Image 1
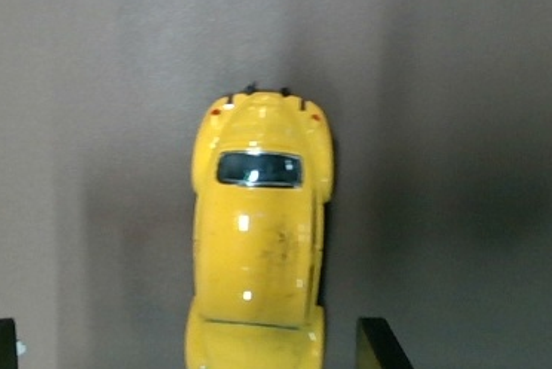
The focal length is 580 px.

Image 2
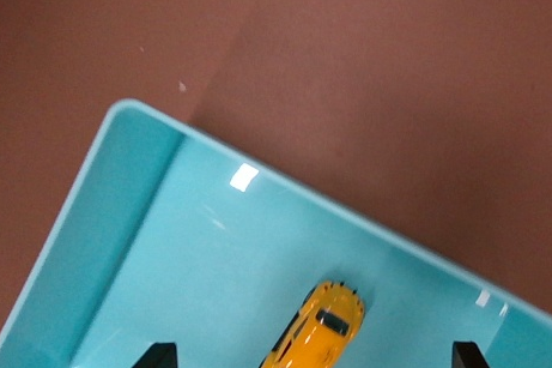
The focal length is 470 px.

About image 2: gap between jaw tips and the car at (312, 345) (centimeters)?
I'd put it at 16.1 cm.
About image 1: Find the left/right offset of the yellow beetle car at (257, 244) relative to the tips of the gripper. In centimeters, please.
It comes to 1.9 cm right.
